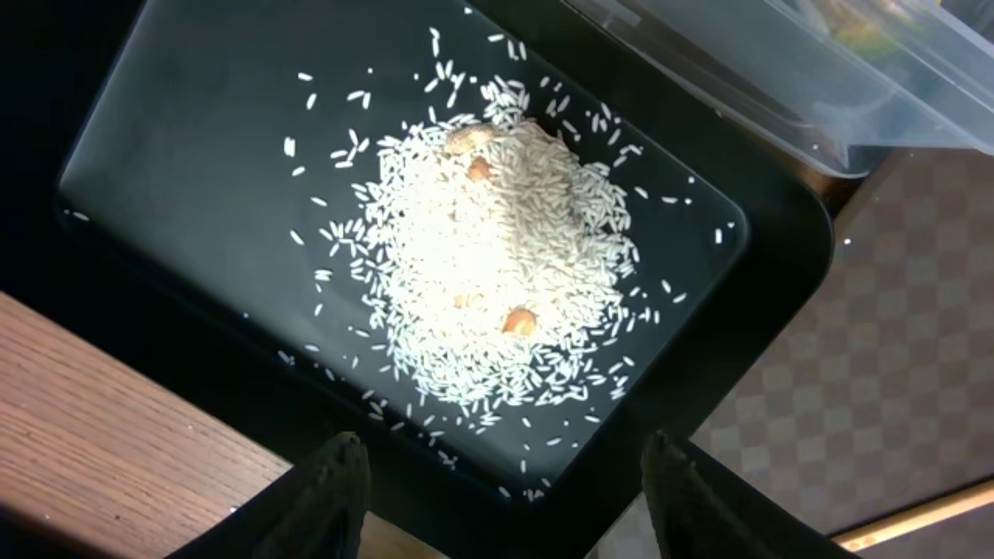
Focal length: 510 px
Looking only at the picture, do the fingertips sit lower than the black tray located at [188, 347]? Yes.
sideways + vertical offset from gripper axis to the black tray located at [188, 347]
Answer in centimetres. Left by 12.6 cm and down by 4.2 cm.
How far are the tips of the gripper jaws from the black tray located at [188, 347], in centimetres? About 16.6 cm.
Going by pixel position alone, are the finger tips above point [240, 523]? Yes.
